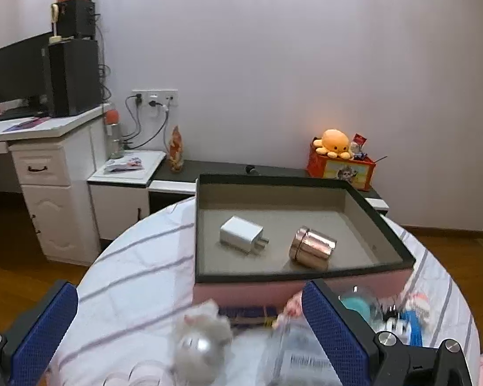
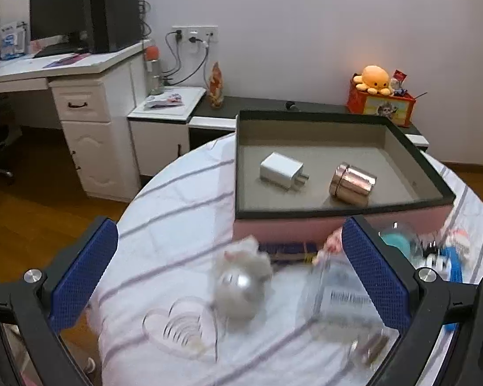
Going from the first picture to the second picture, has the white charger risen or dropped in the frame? risen
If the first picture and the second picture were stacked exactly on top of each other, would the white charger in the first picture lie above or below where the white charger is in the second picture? below
